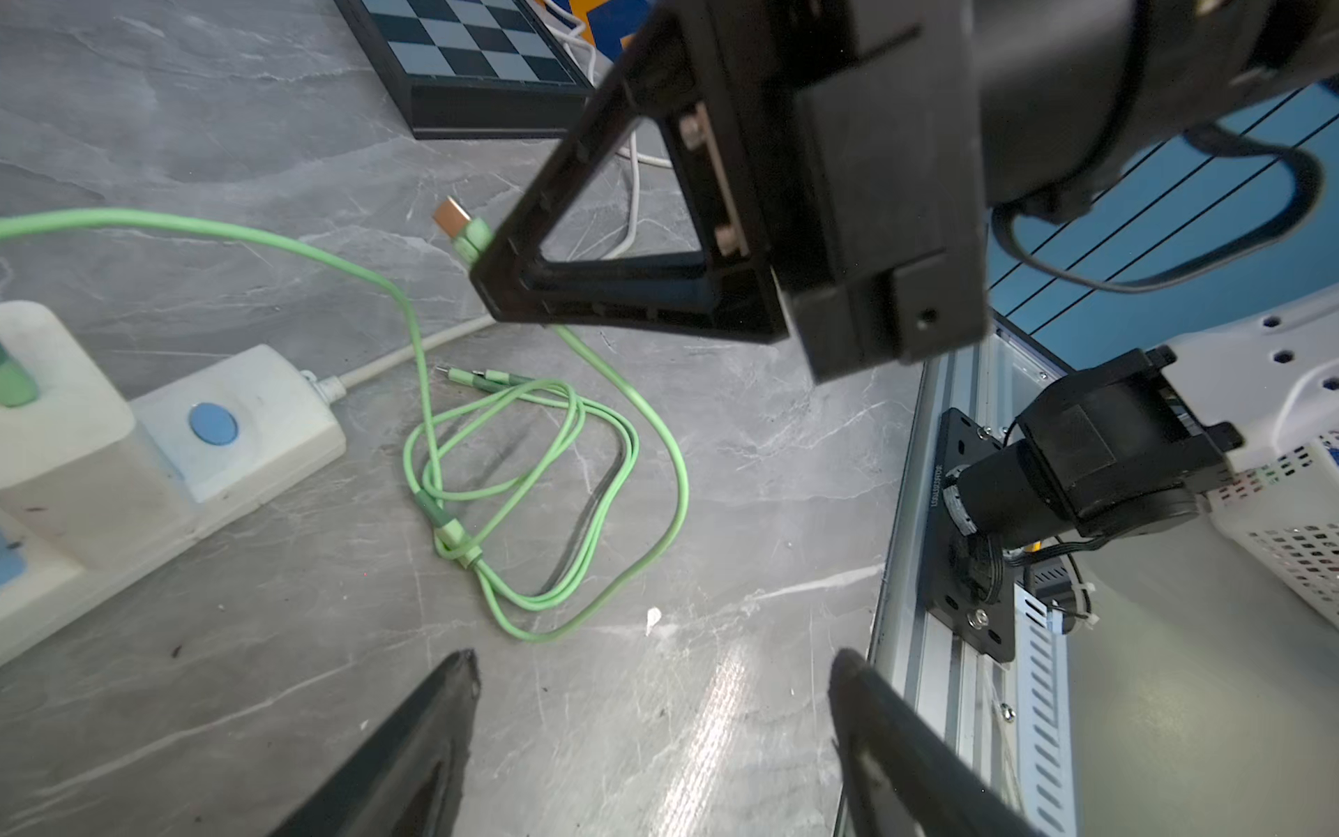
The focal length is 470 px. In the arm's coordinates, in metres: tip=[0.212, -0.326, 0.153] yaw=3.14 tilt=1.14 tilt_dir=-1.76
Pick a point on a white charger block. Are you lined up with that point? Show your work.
White charger block: pixel (118, 486)
Where the gripper would land, going straight down: (534, 730)
Offset right in the picture ~ -0.139 m
Offset up in the picture ~ 0.049 m
Picture right, in the arm's axes = (cos(yaw), sin(yaw)) = (cos(3.14), sin(3.14)) = (-1.000, 0.002)
Picture up, in the arm's axes = (-sin(yaw), cos(yaw)) = (-0.002, -1.000)
Move = offset right * picture right + offset up * picture up = -0.139 * (-1.000, 0.002) + 0.049 * (-0.002, -1.000) = (0.139, -0.049) m
Goal = tip + move = (0.212, -0.326) + (0.139, -0.049) = (0.351, -0.375) m
Length of the move = sqrt(0.139**2 + (-0.049)**2) = 0.147 m
Lined up (within 0.02 m)? 0.147 >= 0.02, so no
